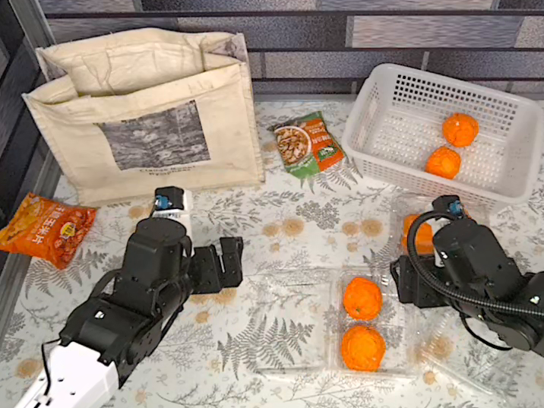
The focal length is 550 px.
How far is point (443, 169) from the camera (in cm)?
104.9
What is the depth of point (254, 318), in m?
0.916
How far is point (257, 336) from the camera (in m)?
0.896
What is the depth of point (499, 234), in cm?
101.6
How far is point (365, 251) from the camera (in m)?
0.995
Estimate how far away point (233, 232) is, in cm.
102.5
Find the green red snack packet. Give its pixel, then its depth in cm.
(312, 154), 112.6 cm
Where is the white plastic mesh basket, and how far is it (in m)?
(501, 166), 1.115 m
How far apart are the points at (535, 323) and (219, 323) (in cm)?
53.2
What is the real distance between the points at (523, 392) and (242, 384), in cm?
43.1
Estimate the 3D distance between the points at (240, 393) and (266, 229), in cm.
29.0
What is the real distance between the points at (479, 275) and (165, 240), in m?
0.351
